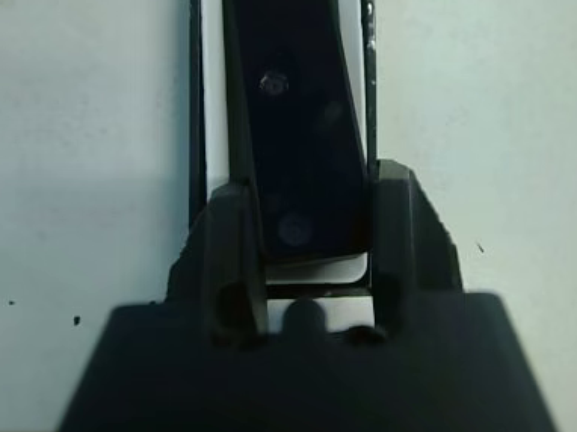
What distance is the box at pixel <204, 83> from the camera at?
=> 115 millimetres
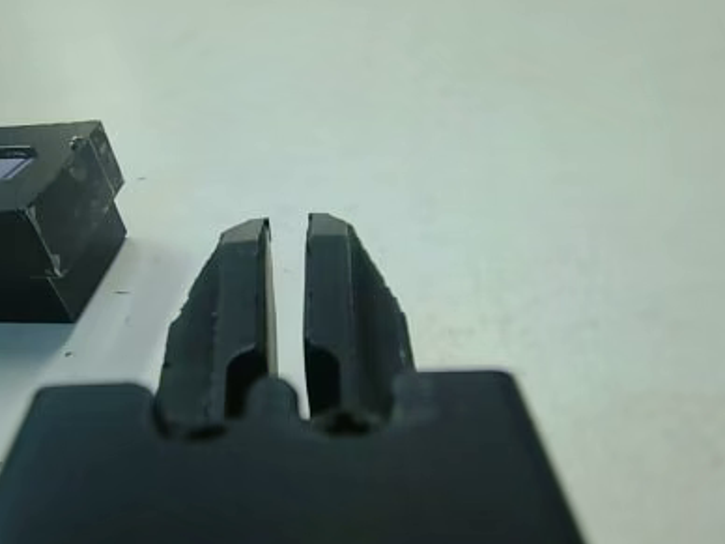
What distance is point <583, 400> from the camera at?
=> 142 millimetres
